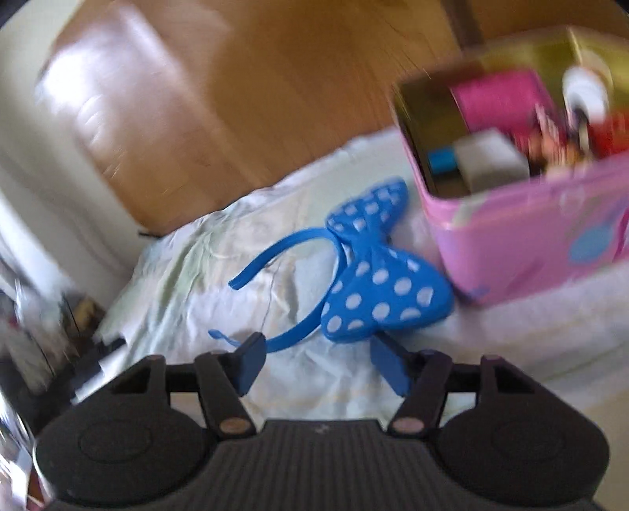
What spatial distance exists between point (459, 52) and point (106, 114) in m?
0.612

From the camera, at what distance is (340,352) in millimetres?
180

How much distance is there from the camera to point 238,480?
0.040 meters

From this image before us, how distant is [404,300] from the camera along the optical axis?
0.139 metres

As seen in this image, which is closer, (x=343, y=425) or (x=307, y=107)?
(x=343, y=425)

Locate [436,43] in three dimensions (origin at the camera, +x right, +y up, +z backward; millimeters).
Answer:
(154, 307, -284)

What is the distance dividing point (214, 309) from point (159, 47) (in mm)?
411

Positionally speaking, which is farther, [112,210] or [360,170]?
[112,210]

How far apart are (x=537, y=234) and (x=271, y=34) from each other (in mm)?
393

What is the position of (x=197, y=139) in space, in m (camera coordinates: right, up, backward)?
(-0.213, 0.223, -0.431)

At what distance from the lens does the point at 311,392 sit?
6.77 inches

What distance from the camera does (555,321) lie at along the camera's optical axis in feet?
0.367

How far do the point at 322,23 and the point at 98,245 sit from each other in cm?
78.4

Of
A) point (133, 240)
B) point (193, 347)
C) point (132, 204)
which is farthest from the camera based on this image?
point (133, 240)

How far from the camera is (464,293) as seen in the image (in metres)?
0.151

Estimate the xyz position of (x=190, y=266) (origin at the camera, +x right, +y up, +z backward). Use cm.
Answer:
(-20.0, 0.7, -41.2)

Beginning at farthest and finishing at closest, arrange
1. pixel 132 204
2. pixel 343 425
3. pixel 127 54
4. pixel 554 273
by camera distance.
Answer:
pixel 132 204, pixel 127 54, pixel 554 273, pixel 343 425

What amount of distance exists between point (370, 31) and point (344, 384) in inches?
16.10

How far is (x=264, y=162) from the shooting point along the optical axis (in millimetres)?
463

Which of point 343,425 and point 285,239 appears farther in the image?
point 285,239

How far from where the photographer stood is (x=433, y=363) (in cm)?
8.5

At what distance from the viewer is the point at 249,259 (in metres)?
0.335

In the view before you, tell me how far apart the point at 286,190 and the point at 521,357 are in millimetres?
376
